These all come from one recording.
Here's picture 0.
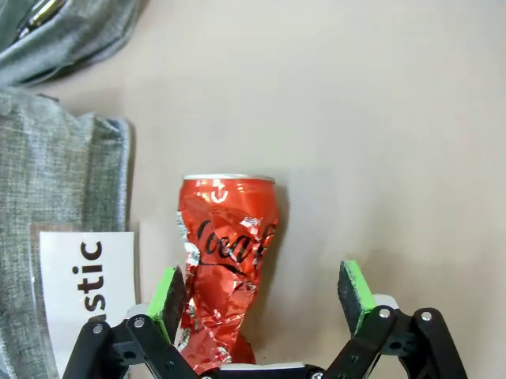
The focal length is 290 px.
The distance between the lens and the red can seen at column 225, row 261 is 5 inches.
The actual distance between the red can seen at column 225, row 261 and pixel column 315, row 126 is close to 4 inches.
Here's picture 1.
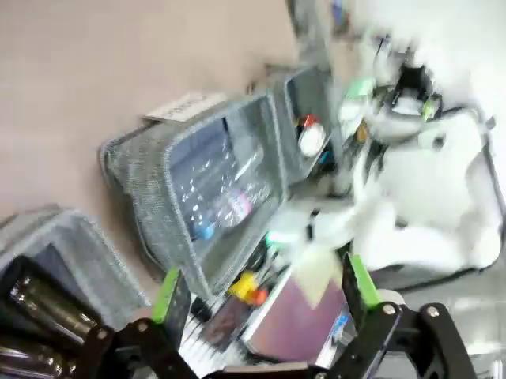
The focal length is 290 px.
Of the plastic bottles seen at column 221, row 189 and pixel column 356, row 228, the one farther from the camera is pixel column 356, row 228.
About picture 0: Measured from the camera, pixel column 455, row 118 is 6 inches away.
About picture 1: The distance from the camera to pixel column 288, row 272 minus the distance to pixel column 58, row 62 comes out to 28 inches.
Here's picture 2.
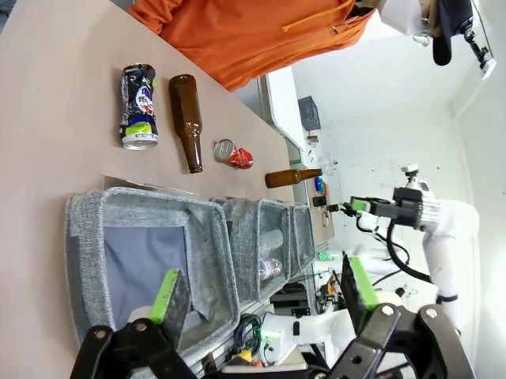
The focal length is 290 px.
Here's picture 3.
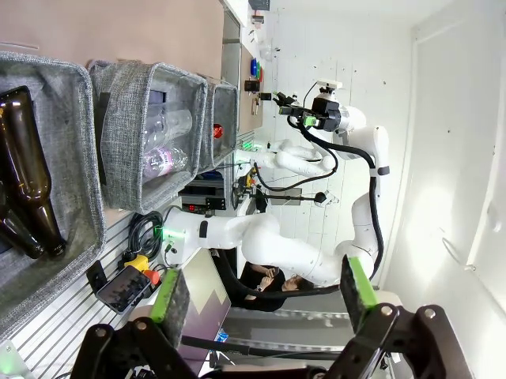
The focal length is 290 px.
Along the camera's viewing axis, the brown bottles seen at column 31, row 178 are 9 inches out.
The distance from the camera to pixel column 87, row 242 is 12 inches.
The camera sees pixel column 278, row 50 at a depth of 127 inches.
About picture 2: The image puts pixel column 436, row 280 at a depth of 23 inches.
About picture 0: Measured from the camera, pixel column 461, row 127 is 6 inches away.
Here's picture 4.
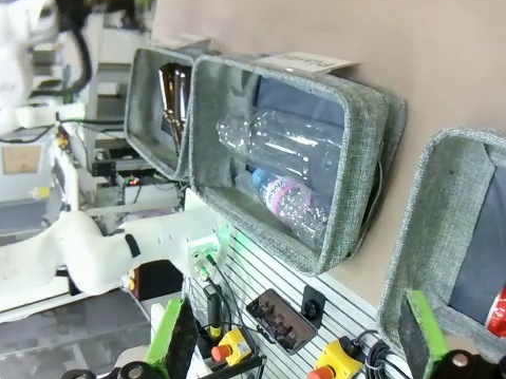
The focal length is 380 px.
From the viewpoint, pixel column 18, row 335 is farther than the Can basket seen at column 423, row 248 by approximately 120 inches.
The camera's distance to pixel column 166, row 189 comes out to 116 inches.
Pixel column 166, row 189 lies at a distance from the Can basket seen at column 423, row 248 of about 107 inches.
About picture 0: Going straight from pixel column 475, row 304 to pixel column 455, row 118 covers 5 inches.
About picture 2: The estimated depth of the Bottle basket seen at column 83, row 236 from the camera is 10 inches.
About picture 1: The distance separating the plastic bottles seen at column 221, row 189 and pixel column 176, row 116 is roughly 6 inches.
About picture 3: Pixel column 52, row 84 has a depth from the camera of 10 inches.
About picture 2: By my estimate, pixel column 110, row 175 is 15 inches from the camera.
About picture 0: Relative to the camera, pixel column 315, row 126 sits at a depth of 7 inches.
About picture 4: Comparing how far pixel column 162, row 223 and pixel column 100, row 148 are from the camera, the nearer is pixel column 162, row 223.
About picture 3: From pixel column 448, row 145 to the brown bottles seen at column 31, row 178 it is 118 inches.
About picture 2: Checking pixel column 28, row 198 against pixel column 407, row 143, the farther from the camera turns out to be pixel column 407, row 143.
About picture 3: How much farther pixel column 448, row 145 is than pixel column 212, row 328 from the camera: 46 inches.
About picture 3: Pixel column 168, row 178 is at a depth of 22 inches.
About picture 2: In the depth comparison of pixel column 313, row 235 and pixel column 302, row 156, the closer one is pixel column 313, row 235.
